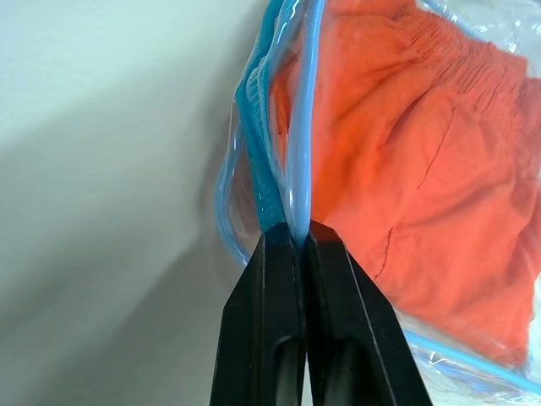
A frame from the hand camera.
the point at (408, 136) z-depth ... 14.7 cm.
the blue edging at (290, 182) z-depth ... 8.6 cm.
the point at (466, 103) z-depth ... 17.7 cm.
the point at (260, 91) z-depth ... 10.9 cm.
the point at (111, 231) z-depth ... 11.5 cm.
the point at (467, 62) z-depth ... 18.6 cm.
